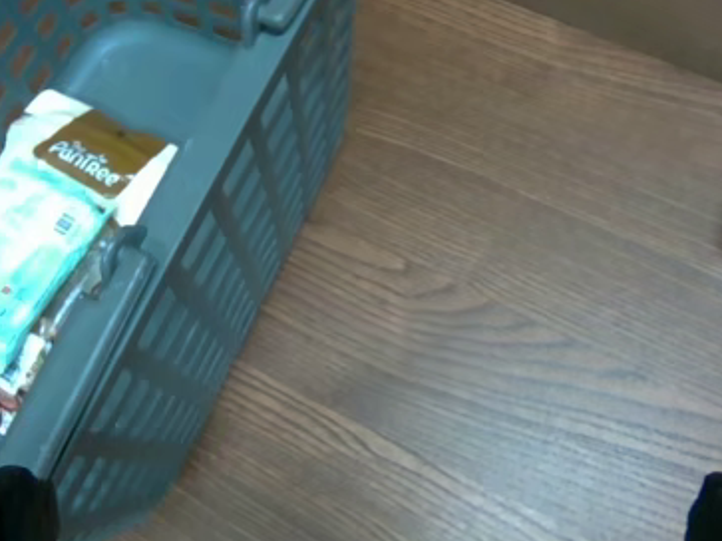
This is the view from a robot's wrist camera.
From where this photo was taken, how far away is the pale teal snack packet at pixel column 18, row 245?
41.0 centimeters
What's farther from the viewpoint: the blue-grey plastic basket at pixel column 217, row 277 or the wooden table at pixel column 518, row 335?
the wooden table
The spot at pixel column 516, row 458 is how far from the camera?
43.6 centimeters
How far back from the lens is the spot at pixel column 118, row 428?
26.1 centimeters
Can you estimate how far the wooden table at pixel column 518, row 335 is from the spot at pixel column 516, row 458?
8.6 centimeters
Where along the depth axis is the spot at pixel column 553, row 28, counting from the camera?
55.1 centimeters
